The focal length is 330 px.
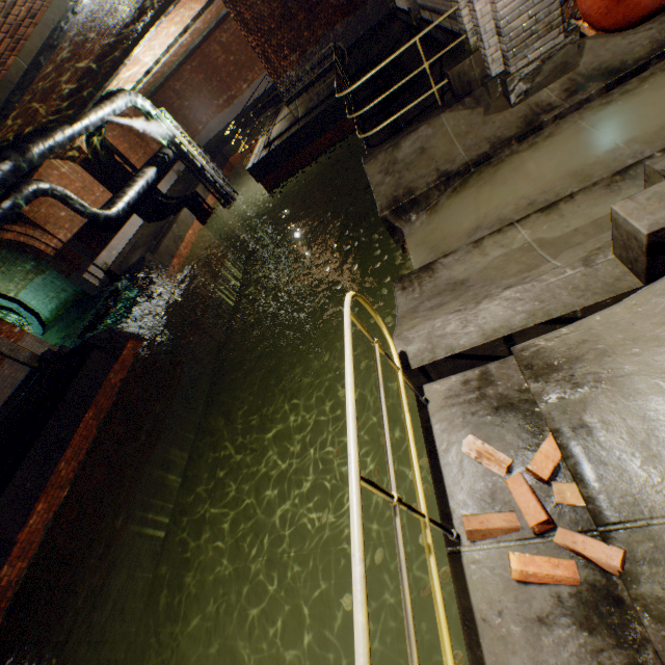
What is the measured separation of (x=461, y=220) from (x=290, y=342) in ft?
34.1

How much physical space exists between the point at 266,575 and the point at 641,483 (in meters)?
9.17

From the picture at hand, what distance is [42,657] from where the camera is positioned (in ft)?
23.4

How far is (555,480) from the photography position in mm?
2047

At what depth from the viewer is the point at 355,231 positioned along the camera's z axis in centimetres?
1499

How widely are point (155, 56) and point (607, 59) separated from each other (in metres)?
14.8

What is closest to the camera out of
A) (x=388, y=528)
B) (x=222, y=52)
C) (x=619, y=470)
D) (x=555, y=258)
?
(x=619, y=470)

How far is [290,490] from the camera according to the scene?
9.72 metres

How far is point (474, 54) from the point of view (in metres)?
4.91

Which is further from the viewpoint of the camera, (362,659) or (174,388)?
(174,388)

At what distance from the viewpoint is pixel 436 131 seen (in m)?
5.41

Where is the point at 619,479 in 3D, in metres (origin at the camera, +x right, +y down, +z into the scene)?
(1.55, 0.79, 1.80)

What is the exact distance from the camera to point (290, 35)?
12.2 m

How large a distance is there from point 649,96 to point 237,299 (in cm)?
1585

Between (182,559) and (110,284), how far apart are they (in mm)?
10784

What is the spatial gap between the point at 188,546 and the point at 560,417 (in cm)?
1112

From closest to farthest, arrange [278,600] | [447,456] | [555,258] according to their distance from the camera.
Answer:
[447,456] < [555,258] < [278,600]

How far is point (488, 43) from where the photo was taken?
181 inches

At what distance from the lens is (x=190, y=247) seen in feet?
52.2

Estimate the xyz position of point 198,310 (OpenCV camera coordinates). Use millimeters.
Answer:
(-5936, -993, 14781)

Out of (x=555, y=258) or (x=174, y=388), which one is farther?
(x=174, y=388)

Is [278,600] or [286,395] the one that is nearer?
[278,600]

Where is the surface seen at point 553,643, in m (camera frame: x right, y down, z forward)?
(1.11, 1.57, 1.67)
